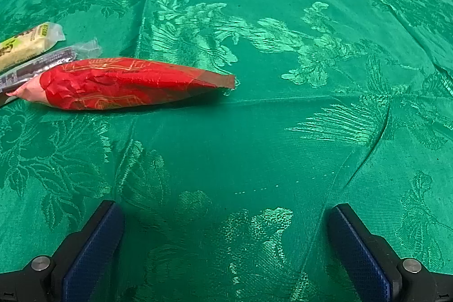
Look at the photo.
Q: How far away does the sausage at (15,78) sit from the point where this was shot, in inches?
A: Looks like 6.2 inches.
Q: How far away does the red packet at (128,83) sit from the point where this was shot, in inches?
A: Looks like 5.2 inches.
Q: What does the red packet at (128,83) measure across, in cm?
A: Best guess: 2.7 centimetres.
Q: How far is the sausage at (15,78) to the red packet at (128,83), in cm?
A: Looks like 10.8 centimetres.
